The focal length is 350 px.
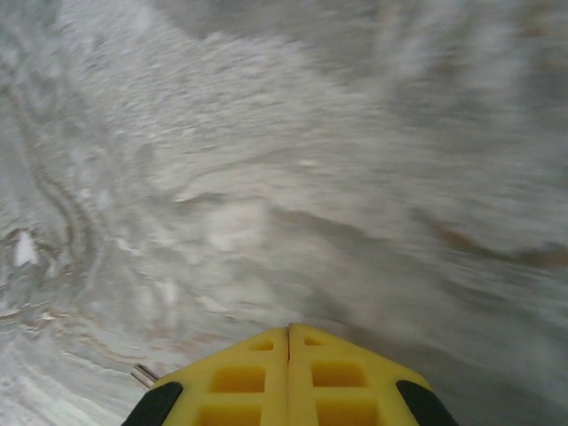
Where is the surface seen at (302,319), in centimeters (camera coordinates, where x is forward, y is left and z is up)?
(9.7, -0.5, -3.0)

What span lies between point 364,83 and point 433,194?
34 millimetres

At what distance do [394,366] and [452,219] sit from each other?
1.39 inches

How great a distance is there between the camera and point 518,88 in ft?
0.242

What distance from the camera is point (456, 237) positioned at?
7.9cm

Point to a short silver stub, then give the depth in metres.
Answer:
(142, 374), 0.129 metres

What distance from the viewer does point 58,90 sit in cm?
16.4

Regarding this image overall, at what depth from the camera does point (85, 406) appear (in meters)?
0.146

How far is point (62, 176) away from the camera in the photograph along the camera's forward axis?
0.160 metres

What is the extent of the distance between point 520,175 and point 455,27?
0.038m

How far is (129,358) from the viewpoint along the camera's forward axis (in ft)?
0.436

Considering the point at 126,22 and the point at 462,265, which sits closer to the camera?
the point at 462,265

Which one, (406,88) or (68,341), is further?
(68,341)

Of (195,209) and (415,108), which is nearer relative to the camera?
(415,108)

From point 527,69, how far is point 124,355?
0.155 m

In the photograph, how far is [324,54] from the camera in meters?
0.096

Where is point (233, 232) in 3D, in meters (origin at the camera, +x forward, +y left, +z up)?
(0.110, 0.016, -0.006)

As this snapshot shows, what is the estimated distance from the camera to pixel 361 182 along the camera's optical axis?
90 millimetres
